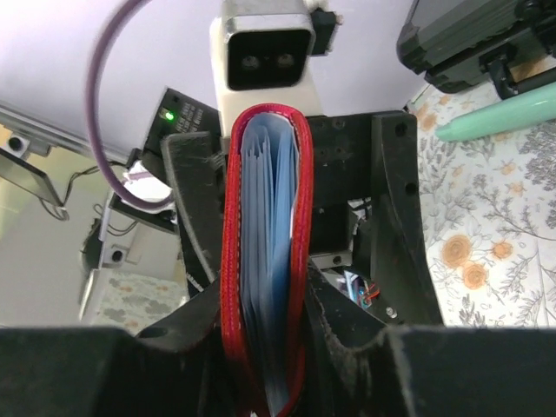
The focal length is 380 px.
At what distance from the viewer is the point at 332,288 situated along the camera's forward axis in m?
0.101

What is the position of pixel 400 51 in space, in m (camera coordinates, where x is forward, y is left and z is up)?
(0.486, -0.158, 0.202)

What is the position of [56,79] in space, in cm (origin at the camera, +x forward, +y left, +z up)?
(65.6, 39.2, 22.8)

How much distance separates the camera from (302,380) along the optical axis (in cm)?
10.2

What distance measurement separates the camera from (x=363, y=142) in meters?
0.209

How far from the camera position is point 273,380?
10.1 cm

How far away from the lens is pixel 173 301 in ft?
7.556

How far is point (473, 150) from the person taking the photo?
1.523 feet

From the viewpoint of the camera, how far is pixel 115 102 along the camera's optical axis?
27.34 inches

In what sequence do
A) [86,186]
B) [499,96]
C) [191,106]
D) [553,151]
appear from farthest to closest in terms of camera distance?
[86,186], [499,96], [553,151], [191,106]

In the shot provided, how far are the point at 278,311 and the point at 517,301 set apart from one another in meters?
0.336

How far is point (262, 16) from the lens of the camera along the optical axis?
169 mm

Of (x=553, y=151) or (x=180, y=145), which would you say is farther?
(x=553, y=151)

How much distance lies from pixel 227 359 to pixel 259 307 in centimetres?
1.8

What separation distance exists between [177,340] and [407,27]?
53.2cm

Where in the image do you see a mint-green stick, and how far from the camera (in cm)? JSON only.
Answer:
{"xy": [546, 99], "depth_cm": 35.9}

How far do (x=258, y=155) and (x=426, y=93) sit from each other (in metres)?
0.586

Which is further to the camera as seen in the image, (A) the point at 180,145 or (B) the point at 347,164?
(B) the point at 347,164
